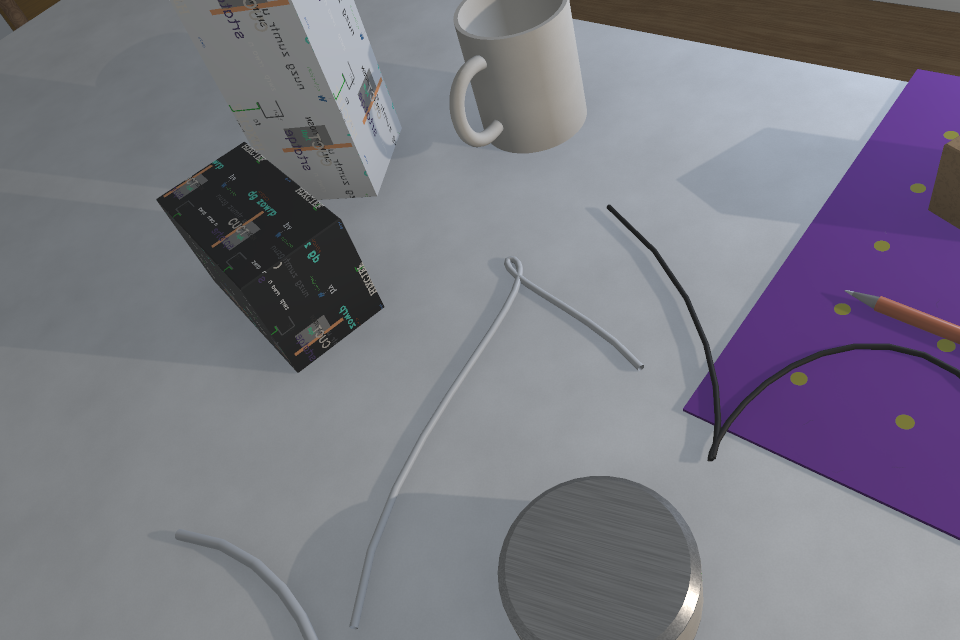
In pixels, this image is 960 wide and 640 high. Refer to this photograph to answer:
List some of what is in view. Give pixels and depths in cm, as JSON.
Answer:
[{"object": "can", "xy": [601, 565], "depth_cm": 33.5}, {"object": "box", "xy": [274, 253], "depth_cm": 44.5}]

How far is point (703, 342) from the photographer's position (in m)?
0.43

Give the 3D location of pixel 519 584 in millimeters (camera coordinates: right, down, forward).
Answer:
(16, 110, 338)

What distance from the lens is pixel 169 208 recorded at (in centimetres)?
49.6

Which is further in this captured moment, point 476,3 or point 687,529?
point 476,3

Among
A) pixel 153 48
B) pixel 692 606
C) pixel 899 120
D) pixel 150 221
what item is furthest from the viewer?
pixel 153 48

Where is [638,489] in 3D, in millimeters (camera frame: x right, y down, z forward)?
(69, 74, 352)

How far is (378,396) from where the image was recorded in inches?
18.29

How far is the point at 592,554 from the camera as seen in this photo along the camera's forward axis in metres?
0.34

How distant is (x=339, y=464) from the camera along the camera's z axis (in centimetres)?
44.1

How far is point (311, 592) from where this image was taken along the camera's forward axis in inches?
15.60

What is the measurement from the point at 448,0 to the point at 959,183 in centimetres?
47.7

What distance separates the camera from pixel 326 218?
0.45m

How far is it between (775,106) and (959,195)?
150mm

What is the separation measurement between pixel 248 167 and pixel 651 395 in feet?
0.92

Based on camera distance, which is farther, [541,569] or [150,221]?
[150,221]

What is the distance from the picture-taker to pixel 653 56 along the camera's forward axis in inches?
24.08

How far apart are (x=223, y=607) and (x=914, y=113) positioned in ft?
1.62
